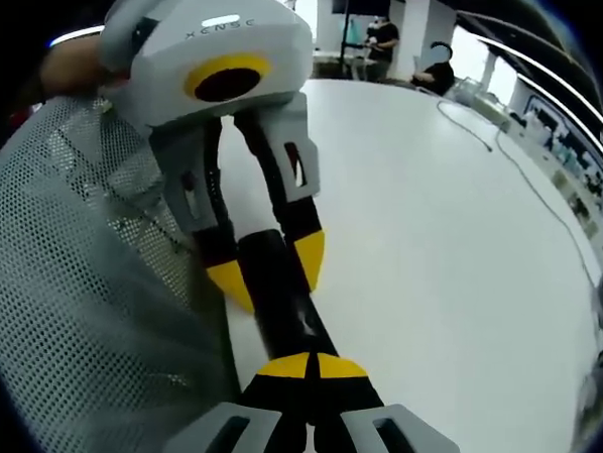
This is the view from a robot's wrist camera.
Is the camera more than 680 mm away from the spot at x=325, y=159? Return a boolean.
false
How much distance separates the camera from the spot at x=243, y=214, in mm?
207
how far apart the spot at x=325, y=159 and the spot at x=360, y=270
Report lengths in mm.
163
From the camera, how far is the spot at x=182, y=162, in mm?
109
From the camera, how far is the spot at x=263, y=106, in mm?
107
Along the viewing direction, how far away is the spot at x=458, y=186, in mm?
261
